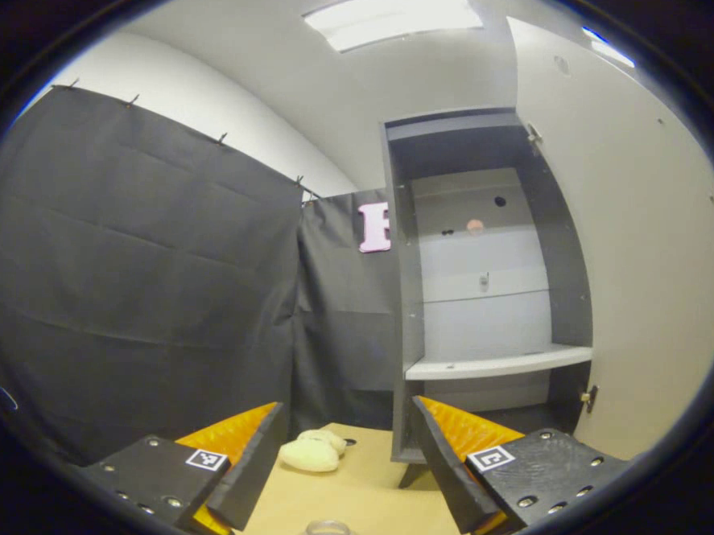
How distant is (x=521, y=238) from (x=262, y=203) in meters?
1.172

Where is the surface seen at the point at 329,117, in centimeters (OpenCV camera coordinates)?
(-24.5, -161.4, 203.9)

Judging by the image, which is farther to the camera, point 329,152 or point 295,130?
point 329,152

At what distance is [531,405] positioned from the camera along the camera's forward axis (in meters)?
0.500

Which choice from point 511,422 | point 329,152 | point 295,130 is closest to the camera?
point 511,422

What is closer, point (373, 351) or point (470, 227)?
point (470, 227)

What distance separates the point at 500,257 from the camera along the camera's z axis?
657 millimetres

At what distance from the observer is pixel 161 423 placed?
54.5cm

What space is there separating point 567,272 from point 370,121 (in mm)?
2334

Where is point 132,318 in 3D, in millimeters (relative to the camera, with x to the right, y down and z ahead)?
(-751, 192, 603)

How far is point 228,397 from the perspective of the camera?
2.673 ft

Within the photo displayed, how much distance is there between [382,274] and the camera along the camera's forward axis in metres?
1.218

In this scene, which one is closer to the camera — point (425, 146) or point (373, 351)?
point (425, 146)

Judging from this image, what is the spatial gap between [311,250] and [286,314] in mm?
395

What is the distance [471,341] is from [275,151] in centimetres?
204.9

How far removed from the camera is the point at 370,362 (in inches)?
40.45

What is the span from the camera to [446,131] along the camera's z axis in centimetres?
51.4

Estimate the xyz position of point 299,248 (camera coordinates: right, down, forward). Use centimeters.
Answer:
(-30.8, -11.9, 136.1)

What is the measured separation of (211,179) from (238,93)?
1.353 m

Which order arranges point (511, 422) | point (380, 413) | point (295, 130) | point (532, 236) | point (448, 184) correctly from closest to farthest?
point (511, 422)
point (532, 236)
point (448, 184)
point (380, 413)
point (295, 130)

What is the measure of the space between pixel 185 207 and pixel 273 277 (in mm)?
554

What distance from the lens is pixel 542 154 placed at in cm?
39.9

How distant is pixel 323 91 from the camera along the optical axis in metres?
1.698
